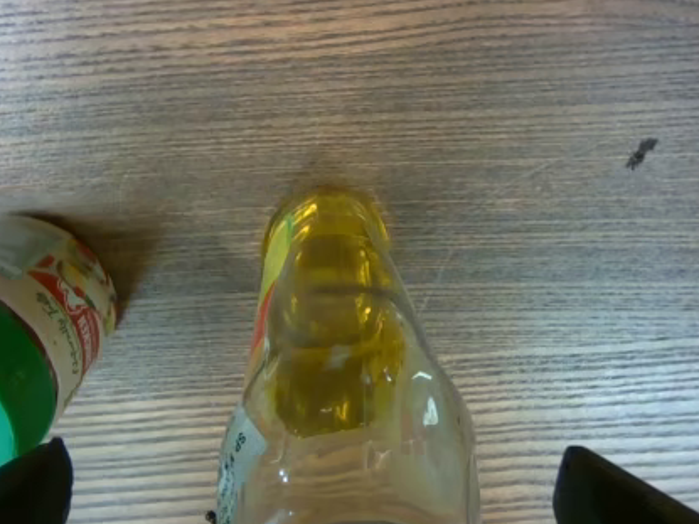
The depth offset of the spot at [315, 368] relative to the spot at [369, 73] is -9.7cm.
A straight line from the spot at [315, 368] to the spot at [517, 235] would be 14.2cm long.
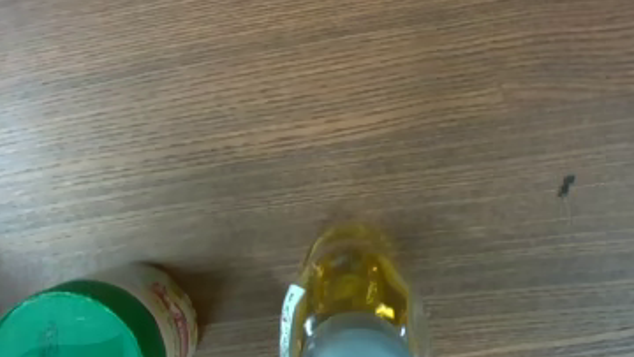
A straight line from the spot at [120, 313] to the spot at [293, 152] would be 12.1cm long.
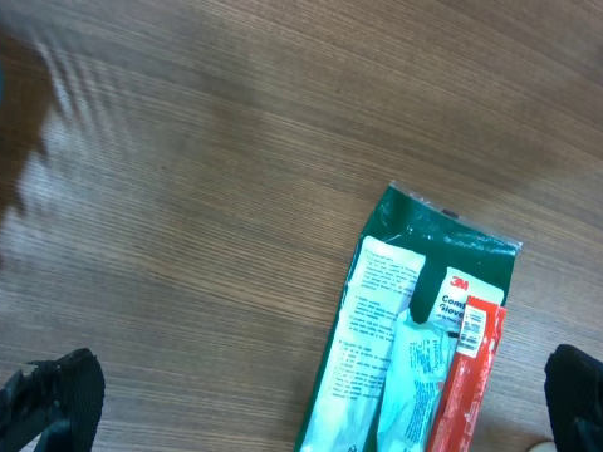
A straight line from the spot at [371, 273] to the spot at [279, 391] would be 10.7cm long.
